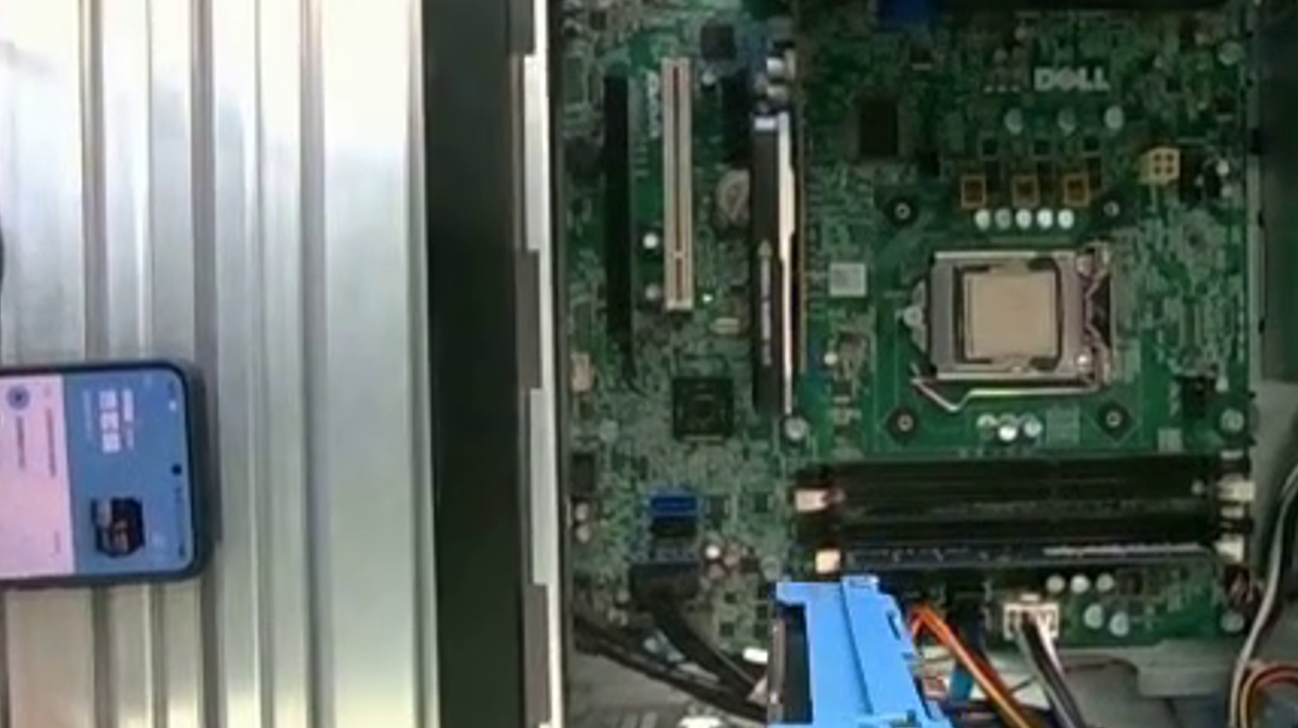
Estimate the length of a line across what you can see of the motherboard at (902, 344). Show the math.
Physical size ≈ 20.4 cm
Endpoints: (900, 594), (905, 2)
Apparent size = √((905 - 900)² + (594 - 2)²) = 592 px
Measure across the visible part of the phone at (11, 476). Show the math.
Physical size ≈ 7.7 cm
Endpoints: (7, 367), (15, 583)
Apparent size = √((15 - 7)² + (583 - 367)²) = 216 px
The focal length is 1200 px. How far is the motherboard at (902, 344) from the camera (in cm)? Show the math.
Depth = focal length · physical size / apparent size = 1200 · 20.4 / 592 = 41.4 cm
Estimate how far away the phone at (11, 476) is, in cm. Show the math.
Depth = focal length · physical size / apparent size = 1200 · 7.7 / 216 = 42.8 cm
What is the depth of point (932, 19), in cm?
42.0
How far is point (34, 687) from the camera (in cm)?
43.7
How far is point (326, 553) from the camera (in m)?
0.437
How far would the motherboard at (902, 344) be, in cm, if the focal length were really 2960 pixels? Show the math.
Depth = focal length · physical size / apparent size = 2960 · 20.4 / 592 = 102.0 cm
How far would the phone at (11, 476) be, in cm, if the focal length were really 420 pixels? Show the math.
Depth = focal length · physical size / apparent size = 420 · 7.7 / 216 = 15.0 cm
